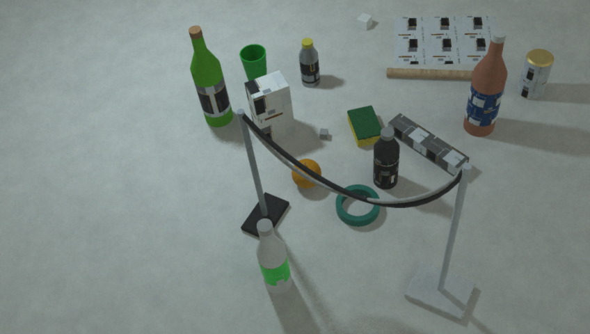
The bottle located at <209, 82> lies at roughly 1.48 m from the camera.
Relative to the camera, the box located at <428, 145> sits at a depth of 1.45 m.
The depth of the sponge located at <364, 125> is 1.52 m.
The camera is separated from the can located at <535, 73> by 1.49 m.
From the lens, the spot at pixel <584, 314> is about 1.20 m away.
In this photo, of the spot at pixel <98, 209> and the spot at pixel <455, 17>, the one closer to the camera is the spot at pixel <98, 209>.
